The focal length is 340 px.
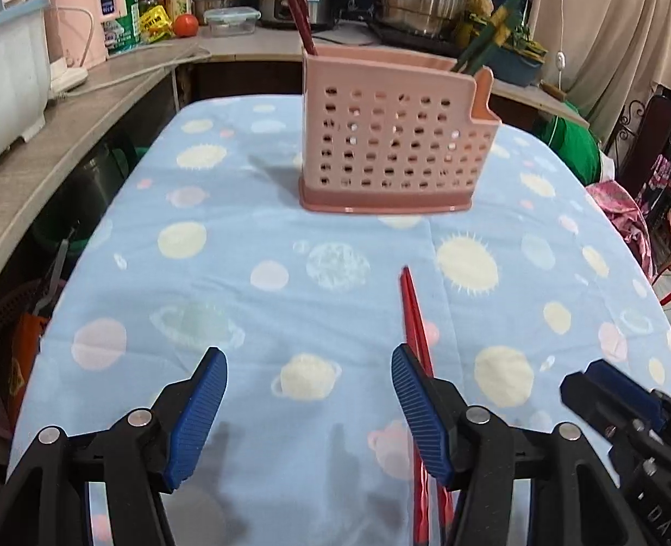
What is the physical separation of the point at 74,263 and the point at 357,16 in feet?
4.061

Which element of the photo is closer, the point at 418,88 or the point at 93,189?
the point at 418,88

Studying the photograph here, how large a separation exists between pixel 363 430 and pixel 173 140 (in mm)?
412

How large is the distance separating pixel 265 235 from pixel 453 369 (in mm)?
189

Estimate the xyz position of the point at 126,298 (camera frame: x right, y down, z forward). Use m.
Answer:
(-0.164, 0.022, 0.226)

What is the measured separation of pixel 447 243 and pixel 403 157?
9.0cm

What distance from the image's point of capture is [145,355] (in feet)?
0.658

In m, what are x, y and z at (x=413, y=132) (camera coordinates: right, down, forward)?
(0.067, -0.117, 0.258)

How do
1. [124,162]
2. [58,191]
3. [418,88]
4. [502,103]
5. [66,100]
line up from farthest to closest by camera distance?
[502,103]
[124,162]
[58,191]
[66,100]
[418,88]

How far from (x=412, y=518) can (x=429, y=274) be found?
0.628 feet

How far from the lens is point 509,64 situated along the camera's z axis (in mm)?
684

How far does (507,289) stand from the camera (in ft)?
0.907

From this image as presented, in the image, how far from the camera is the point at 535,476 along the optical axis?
2.62 inches

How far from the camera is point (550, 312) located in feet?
0.867

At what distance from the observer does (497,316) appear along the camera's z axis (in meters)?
0.257

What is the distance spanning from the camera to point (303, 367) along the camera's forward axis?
214 millimetres

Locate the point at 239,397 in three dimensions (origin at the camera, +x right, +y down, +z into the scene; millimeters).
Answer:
(-59, 79, 194)

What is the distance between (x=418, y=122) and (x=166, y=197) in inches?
10.00

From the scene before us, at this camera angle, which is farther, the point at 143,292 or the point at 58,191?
the point at 58,191

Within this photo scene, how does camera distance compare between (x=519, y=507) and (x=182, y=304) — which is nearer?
(x=519, y=507)

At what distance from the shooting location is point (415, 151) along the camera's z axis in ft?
0.898

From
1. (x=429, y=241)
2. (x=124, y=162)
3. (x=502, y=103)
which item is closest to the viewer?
(x=429, y=241)

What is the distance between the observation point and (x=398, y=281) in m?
0.269
